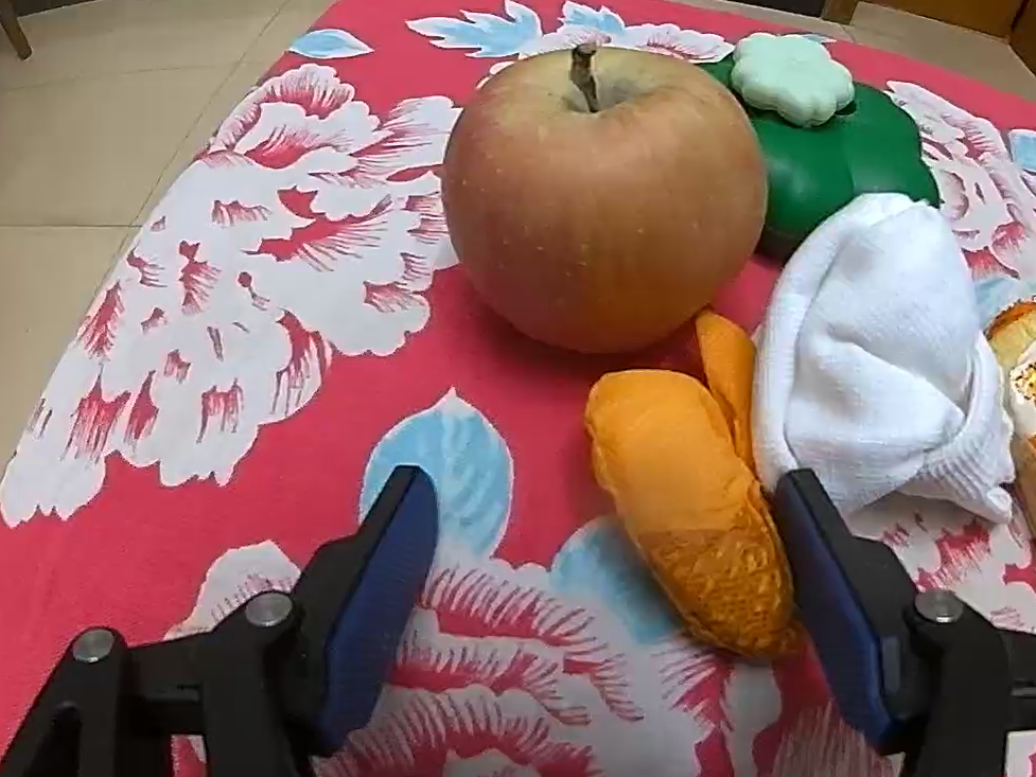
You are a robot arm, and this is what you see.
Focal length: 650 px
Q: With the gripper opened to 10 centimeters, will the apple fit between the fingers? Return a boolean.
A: true
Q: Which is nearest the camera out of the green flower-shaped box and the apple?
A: apple
